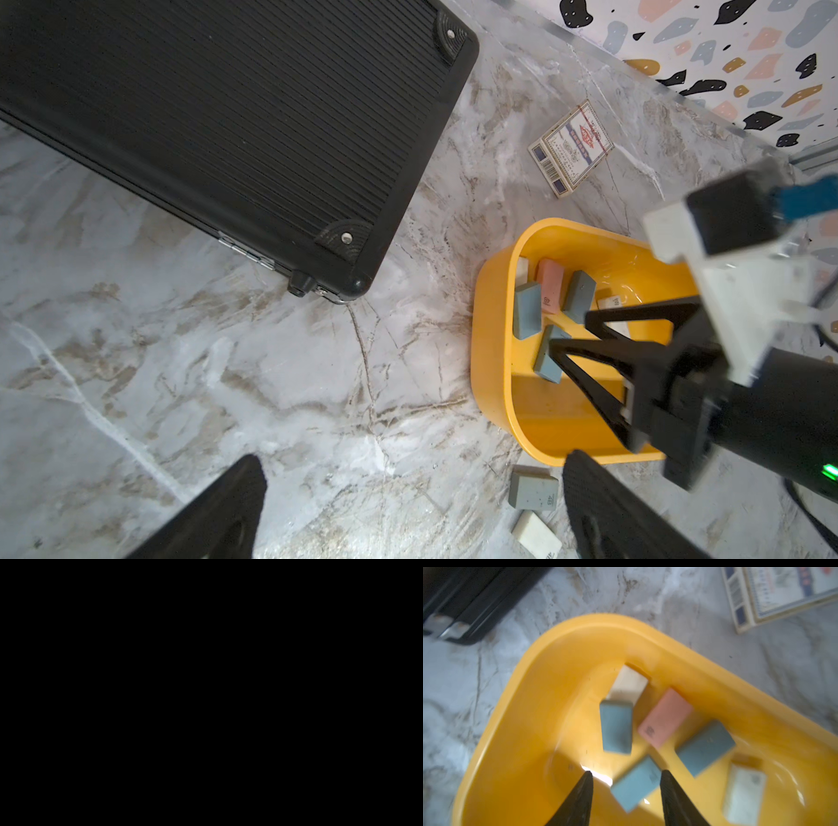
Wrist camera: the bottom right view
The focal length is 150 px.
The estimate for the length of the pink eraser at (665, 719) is 4.4 cm.
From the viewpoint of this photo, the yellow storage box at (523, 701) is 7.9 cm away.
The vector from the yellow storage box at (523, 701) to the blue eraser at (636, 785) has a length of 10.3 cm.
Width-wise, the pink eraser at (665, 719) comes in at 2.5 cm.
